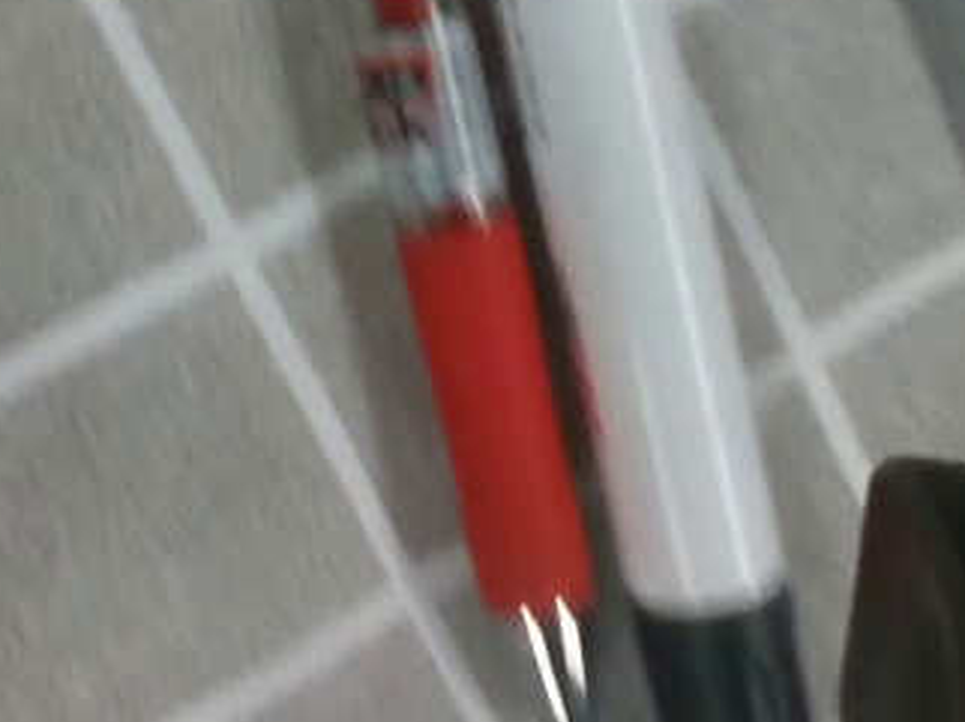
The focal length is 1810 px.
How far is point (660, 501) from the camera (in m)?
0.169
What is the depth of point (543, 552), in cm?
17.2
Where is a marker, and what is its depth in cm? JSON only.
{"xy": [576, 76], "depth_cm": 16.5}
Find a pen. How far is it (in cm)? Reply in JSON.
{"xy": [433, 118], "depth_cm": 16.8}
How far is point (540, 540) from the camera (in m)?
0.172
